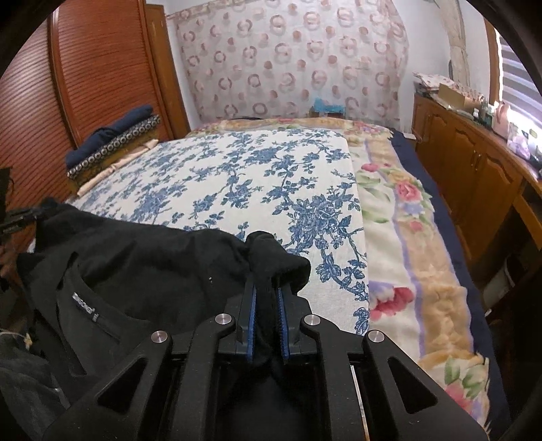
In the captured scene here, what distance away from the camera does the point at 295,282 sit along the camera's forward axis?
112 mm

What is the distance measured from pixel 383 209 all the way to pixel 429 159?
1.39 m

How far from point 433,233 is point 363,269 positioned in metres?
0.54

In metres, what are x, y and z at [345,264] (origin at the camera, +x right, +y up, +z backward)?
(0.065, -0.032, -0.159)

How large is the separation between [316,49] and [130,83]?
1609mm

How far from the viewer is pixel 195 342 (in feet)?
0.20

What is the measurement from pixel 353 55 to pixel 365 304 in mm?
2144

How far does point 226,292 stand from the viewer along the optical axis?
131 millimetres

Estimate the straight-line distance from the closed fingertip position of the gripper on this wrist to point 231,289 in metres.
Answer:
0.02

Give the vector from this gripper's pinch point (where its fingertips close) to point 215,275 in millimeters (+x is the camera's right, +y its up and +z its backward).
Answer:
(-36, 1, -12)

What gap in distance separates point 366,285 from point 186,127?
2563 millimetres

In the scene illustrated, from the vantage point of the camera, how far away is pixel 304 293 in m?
0.15

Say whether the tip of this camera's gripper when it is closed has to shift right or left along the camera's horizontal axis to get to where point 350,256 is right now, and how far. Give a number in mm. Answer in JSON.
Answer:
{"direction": "right", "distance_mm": 71}

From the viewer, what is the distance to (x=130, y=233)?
7.59 inches

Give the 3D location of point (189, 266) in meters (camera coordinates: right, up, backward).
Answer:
(-0.060, -0.033, -0.155)

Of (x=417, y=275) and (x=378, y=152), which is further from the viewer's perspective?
(x=378, y=152)

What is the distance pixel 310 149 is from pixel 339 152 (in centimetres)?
5.0

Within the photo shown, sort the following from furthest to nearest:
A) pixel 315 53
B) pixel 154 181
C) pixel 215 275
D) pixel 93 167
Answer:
pixel 315 53
pixel 93 167
pixel 154 181
pixel 215 275

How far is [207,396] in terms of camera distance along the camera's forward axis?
3.9 centimetres

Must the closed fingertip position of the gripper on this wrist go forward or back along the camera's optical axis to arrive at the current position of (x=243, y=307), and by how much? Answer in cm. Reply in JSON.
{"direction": "back", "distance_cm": 4.5}

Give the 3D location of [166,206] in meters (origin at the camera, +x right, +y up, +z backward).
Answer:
(-0.134, 0.025, -0.259)

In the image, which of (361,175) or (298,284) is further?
(361,175)

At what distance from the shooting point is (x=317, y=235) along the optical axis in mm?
187

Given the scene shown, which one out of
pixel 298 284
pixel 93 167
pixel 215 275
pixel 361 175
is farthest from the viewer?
pixel 361 175

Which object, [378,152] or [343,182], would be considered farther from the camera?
[378,152]

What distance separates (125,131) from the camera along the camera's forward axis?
427 millimetres

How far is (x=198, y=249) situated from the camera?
6.34 inches
